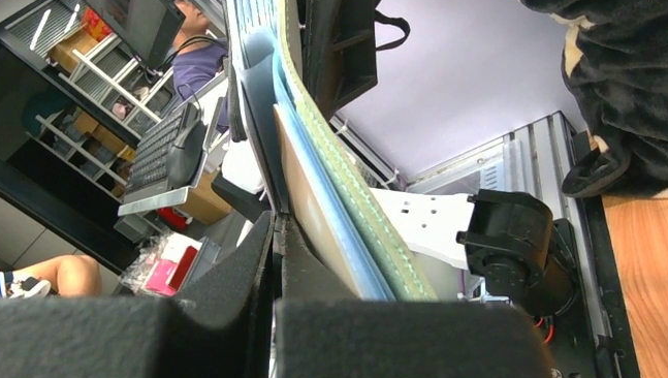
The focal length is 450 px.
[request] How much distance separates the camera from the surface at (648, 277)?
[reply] Looks like 457 millimeters.
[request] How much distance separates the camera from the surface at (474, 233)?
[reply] Looks like 429 millimeters.
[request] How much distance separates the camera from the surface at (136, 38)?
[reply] Looks like 701 millimeters.
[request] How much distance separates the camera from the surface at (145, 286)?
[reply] Looks like 3452 millimeters.
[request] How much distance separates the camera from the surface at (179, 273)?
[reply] Looks like 3504 millimeters.
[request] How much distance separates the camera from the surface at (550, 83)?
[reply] Looks like 661 millimeters.
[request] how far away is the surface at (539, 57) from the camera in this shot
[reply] Approximately 637 millimeters.
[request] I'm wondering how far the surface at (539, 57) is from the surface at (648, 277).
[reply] My estimate is 324 millimeters.
